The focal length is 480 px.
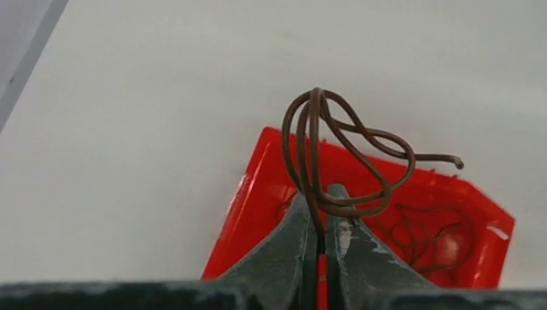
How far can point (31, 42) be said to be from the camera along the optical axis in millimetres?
512

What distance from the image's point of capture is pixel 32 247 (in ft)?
1.409

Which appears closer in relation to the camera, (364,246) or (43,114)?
(364,246)

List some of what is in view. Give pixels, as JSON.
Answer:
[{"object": "looped brown cable", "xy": [340, 150]}]

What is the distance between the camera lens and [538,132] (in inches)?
14.04

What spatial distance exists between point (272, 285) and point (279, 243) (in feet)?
0.068

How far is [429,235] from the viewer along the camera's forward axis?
0.340 m

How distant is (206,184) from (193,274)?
0.072m

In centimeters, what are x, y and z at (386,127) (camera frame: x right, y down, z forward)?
(9.3, -2.2, 38.7)

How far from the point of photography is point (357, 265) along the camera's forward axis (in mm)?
84

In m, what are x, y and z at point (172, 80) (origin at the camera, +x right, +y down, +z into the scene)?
(-0.091, -0.069, 0.450)

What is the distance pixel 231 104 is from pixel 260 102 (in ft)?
0.086

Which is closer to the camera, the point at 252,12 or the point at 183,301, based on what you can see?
the point at 183,301

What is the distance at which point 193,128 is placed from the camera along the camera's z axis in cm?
42.9

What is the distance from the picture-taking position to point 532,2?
39.0 centimetres

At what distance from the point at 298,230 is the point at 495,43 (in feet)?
1.167

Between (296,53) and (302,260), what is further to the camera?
(296,53)

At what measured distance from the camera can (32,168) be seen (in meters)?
0.454
